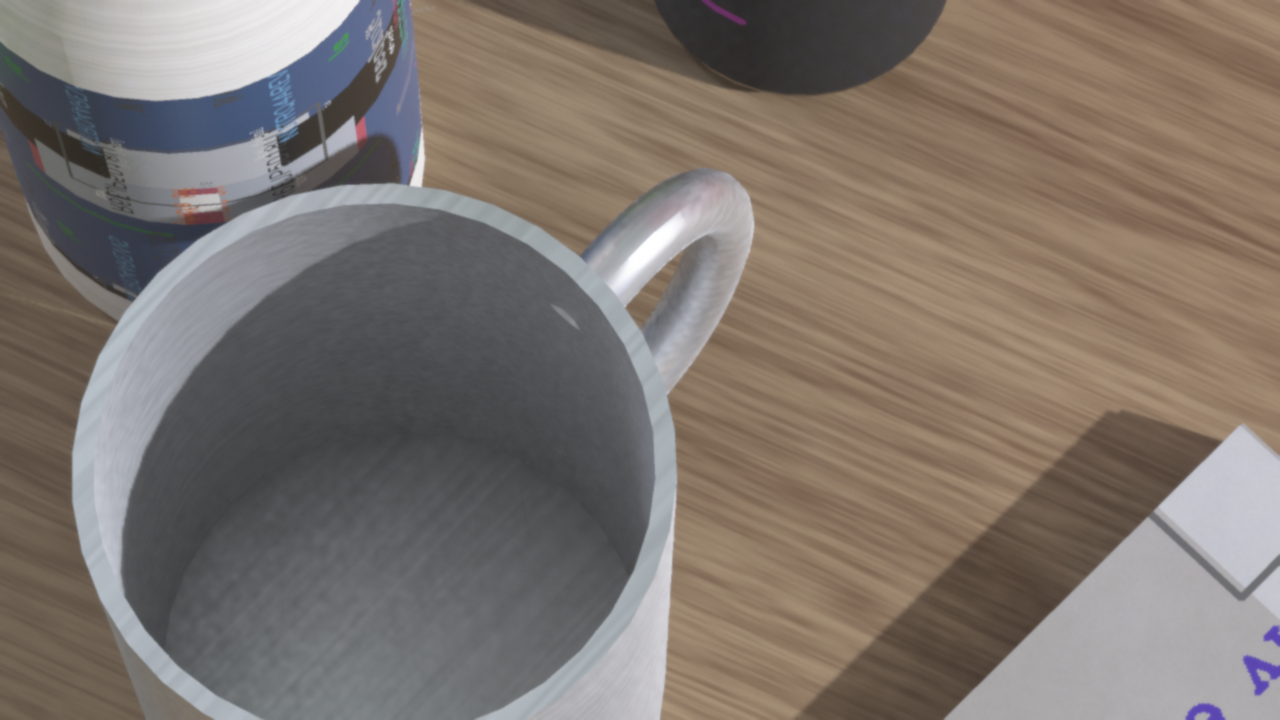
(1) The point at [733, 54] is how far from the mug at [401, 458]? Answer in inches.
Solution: 3.4 inches
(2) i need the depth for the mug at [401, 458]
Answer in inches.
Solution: 28.9 inches
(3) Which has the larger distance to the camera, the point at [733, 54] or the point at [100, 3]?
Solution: the point at [733, 54]
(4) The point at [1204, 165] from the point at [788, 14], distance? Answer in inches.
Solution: 3.2 inches
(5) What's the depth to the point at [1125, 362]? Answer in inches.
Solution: 29.4 inches
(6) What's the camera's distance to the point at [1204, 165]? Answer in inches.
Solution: 29.8 inches
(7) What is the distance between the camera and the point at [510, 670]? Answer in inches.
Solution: 28.5 inches
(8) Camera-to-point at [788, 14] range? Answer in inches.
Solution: 28.5 inches
